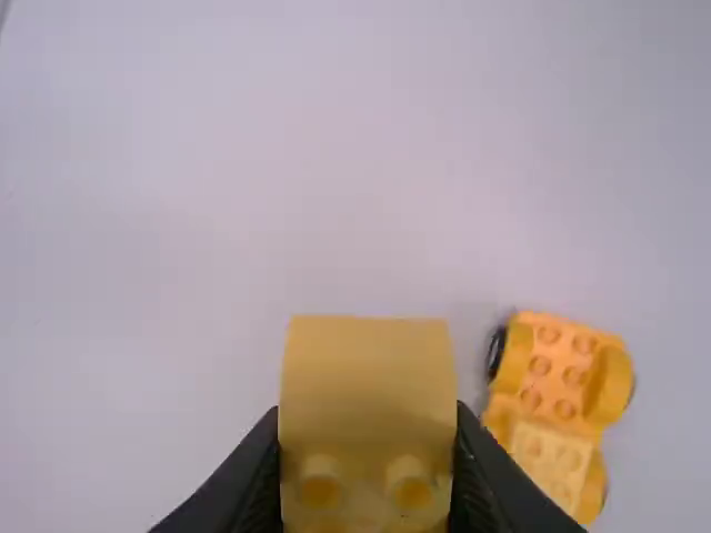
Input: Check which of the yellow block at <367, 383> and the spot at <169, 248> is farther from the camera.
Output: spot at <169, 248>
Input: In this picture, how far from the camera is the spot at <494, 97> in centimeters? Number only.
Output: 24.0
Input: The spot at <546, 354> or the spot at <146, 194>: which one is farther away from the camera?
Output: spot at <146, 194>
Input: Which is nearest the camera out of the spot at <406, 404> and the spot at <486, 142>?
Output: spot at <406, 404>
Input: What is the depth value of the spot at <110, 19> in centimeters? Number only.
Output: 28.9
